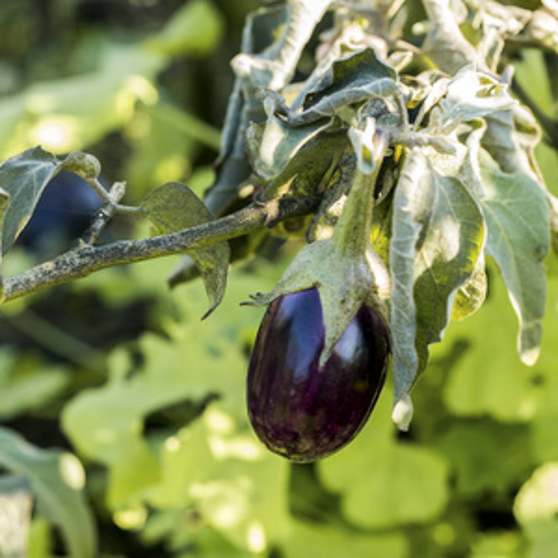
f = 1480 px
<question>Guess how far the ripe eggplant @ (311, 387) is from the lens.</question>
<answer>I'd say 75.3 centimetres.</answer>
<question>Report the depth value at the branch @ (153, 244).</question>
<answer>74.9 centimetres from the camera.</answer>
<question>Let me know the depth of the spot at pixel (289, 205).</question>
<answer>Maybe 78.4 centimetres.</answer>
<question>How far does the spot at pixel (354, 302) lie from the point of view of this shot?</question>
<answer>Around 73.5 centimetres.</answer>
<question>Please tell me the depth of the spot at pixel (302, 196) as seen from the camera.</question>
<answer>I'd say 79.3 centimetres.</answer>
<question>What's the spatial distance between the ripe eggplant @ (311, 387) and the branch @ (153, 244)?</question>
<answer>Around 10.8 centimetres, point to point.</answer>
